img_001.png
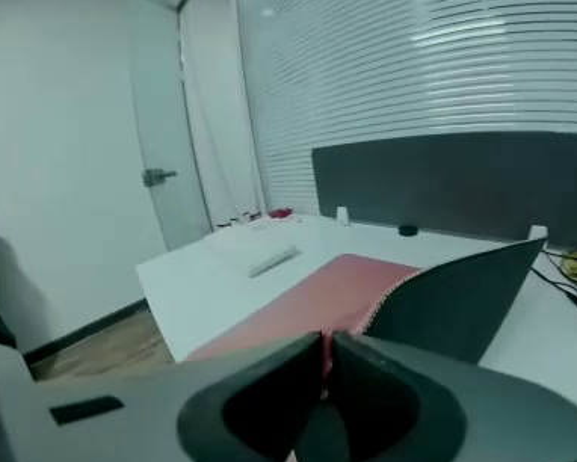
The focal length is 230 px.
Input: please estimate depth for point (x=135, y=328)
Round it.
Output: Roughly 155 centimetres.
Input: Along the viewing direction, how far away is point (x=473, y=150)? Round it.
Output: Roughly 36 centimetres.
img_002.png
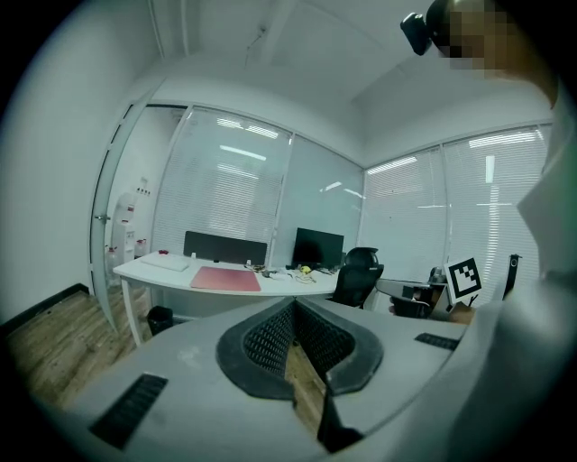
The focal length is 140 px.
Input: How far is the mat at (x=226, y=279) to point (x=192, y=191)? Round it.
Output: Roughly 88 centimetres.
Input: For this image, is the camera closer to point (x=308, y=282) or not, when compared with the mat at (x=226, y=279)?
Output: No.
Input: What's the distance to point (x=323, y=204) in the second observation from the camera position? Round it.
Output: Roughly 164 centimetres.
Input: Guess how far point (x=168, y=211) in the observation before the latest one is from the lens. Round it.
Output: Roughly 176 centimetres.
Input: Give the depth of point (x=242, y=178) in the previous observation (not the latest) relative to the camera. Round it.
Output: Roughly 190 centimetres.
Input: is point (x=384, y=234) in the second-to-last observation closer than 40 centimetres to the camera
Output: No.
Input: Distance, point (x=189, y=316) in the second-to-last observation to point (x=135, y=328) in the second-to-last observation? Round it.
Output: Roughly 162 centimetres.
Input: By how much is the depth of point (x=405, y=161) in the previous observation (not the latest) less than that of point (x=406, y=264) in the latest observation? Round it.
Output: 71 centimetres.
